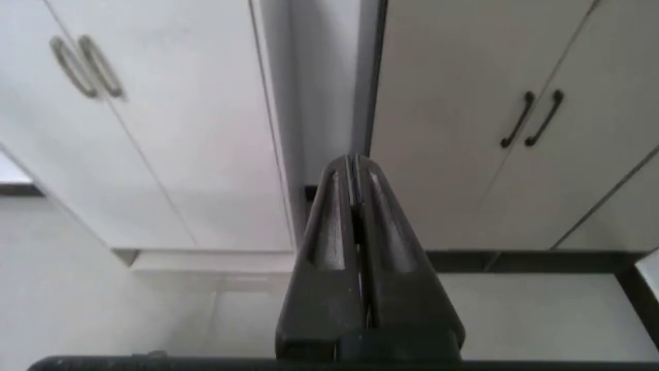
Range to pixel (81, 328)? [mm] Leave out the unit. 961
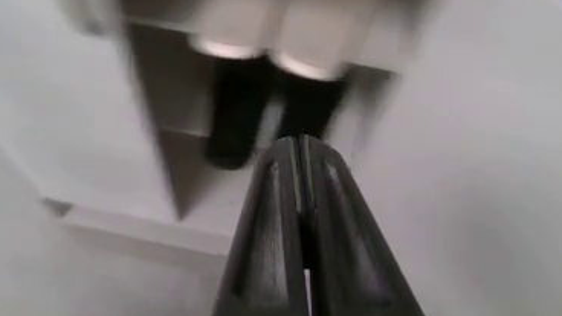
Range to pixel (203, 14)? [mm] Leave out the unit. 523
